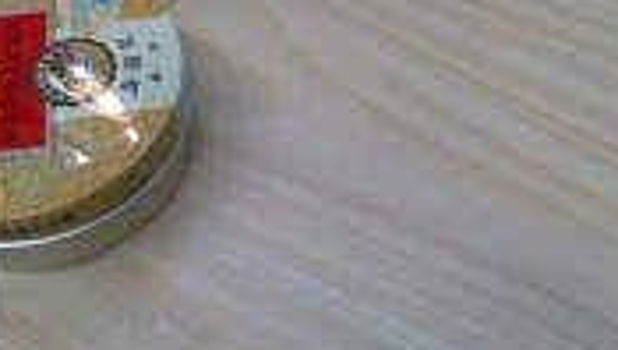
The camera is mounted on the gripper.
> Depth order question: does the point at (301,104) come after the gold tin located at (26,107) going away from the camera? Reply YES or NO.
YES
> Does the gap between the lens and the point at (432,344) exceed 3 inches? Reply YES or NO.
YES
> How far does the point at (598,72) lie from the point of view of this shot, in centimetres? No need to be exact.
19 centimetres
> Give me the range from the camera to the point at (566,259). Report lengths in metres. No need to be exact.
0.17 metres
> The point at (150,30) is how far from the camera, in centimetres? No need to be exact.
17 centimetres
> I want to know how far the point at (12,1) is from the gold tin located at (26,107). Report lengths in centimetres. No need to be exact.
3 centimetres
